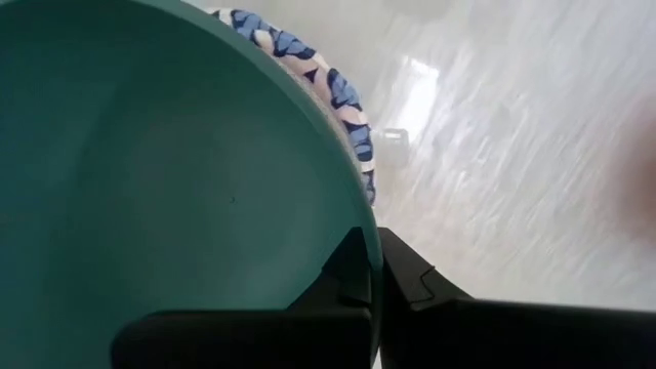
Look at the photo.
> What distance separates pixel (376, 242) from the camera? Round it. Tell me briefly.
3 inches, roughly.
> Depth reading at pixel (375, 282)? Round it. Answer in a sentence.
Its depth is about 3 inches.
> What's the camera's distance to pixel (419, 252)? Round it. Tell me briefly.
10 inches.
> What depth would a depth sensor at the camera report for pixel (237, 260)? Round it. Answer in a sentence.
Pixel (237, 260) sits about 5 inches away.
> Is it pixel (199, 138) or pixel (326, 99) that's farther from the camera? Answer in a sentence.
I'd go with pixel (326, 99).
> Depth estimate for pixel (70, 337), please. Round it. Tell me briefly.
Somewhere near 5 inches.
> Pixel (237, 260) and pixel (375, 282): distance? Round it. Tell me briefly.
Looks like 3 inches.
